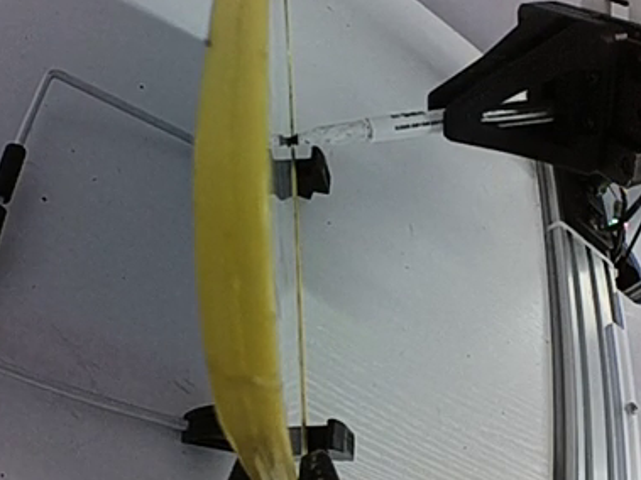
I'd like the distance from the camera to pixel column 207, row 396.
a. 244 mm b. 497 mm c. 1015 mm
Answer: a
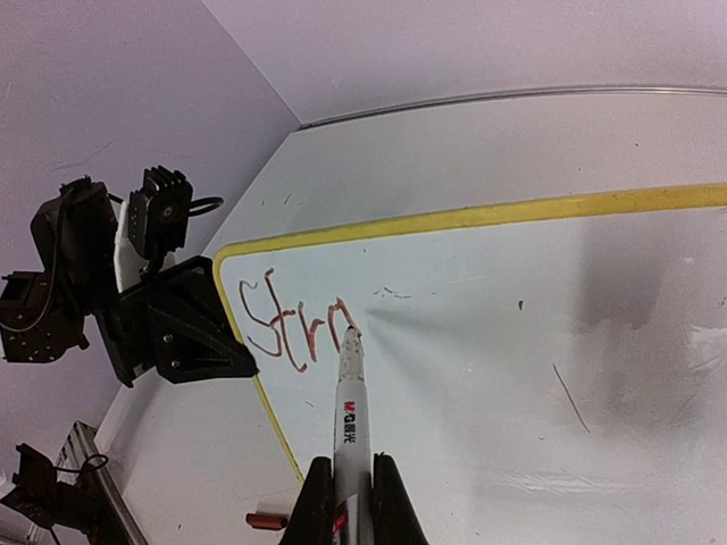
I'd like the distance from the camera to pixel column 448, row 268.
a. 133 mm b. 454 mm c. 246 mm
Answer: a
